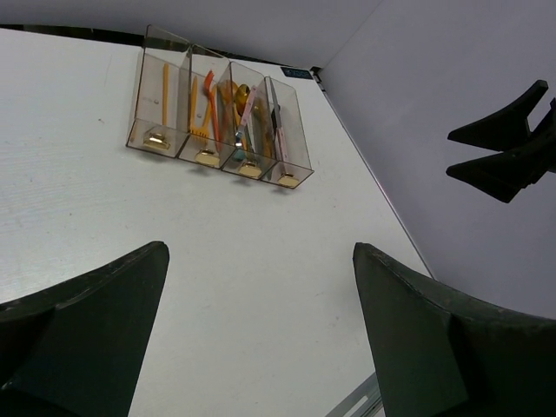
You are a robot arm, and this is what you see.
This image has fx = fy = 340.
The distance from the camera to the spot at pixel [222, 306] comes out to 48.3 centimeters.
With the spot at pixel [113, 354] set to zero depth, the spot at pixel [277, 88] sits at 62.9 centimeters.
Looking at the spot at pixel [116, 54] and the spot at pixel [393, 42], the camera sits closer to the spot at pixel [116, 54].
The spot at pixel [486, 267] sits 76.8 centimeters from the camera.
The distance between the lens and the spot at pixel [133, 66] is 59.9 centimeters.
